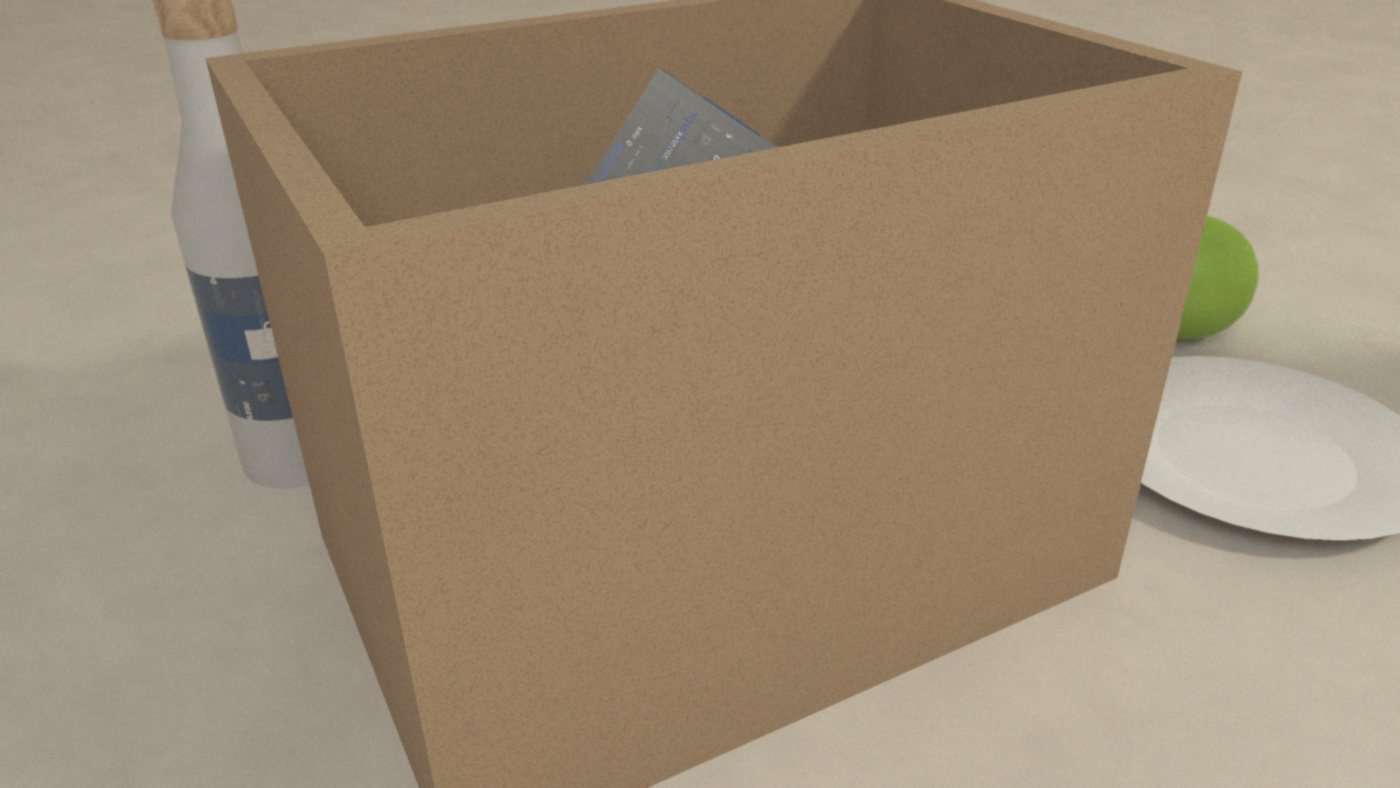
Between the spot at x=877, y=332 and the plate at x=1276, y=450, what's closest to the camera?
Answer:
The spot at x=877, y=332
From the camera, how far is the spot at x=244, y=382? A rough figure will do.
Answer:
About 51 centimetres
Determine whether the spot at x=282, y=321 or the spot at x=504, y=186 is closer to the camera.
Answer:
The spot at x=282, y=321
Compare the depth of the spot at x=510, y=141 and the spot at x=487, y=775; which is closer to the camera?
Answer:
The spot at x=487, y=775
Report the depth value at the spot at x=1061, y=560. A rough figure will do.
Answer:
About 45 centimetres
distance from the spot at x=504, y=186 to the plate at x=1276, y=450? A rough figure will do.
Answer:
About 40 centimetres
